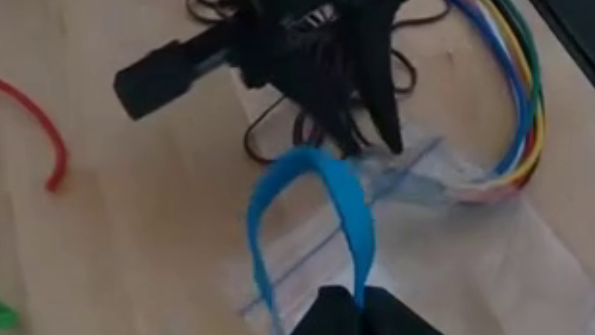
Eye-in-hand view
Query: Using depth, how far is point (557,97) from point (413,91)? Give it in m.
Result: Approx. 0.103 m
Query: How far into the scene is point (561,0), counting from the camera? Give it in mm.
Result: Approx. 1711 mm
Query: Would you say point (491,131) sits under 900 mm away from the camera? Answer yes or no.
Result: Yes
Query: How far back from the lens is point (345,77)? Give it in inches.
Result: Approx. 11.7 in
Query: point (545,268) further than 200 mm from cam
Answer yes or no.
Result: Yes
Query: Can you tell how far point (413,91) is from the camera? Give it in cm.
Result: Approx. 39.7 cm
